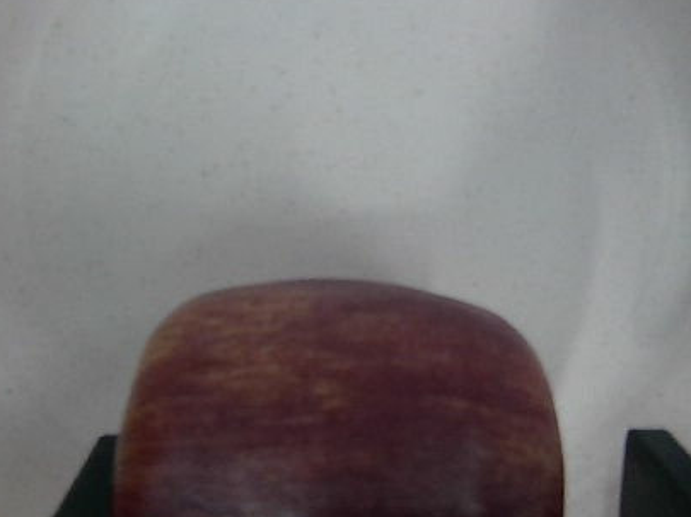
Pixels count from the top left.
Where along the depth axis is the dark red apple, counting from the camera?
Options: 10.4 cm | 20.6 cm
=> 10.4 cm
